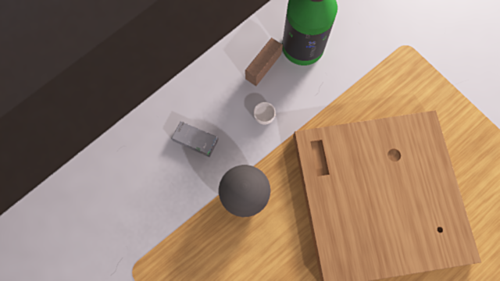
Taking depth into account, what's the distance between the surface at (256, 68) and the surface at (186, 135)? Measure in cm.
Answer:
about 13.6 centimetres
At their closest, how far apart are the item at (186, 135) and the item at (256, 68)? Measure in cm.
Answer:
about 9.7 centimetres
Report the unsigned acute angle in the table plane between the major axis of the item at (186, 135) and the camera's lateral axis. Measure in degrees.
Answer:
about 25°
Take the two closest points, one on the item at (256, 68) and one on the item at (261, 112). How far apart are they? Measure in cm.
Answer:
about 3.1 centimetres
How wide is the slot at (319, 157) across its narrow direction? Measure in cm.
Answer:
about 1.6 centimetres
